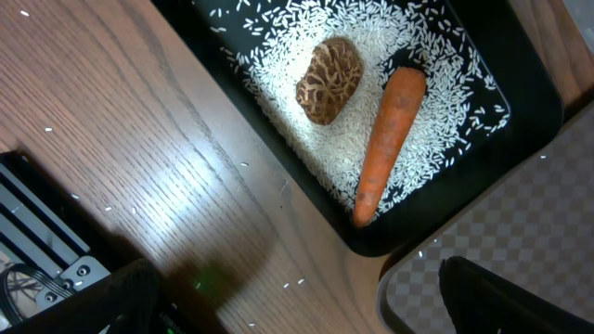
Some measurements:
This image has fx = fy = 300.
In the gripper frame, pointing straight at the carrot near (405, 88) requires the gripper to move up.
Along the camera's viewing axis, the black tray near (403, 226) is 10.3 inches out.
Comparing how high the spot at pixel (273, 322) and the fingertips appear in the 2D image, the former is lower.
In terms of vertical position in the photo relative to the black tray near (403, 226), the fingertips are further down.
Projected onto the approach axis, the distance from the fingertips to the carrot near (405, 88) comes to 6.0 inches.
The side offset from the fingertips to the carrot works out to 3.1 inches right.
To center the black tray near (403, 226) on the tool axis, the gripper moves 3.6 inches right and 3.5 inches down.
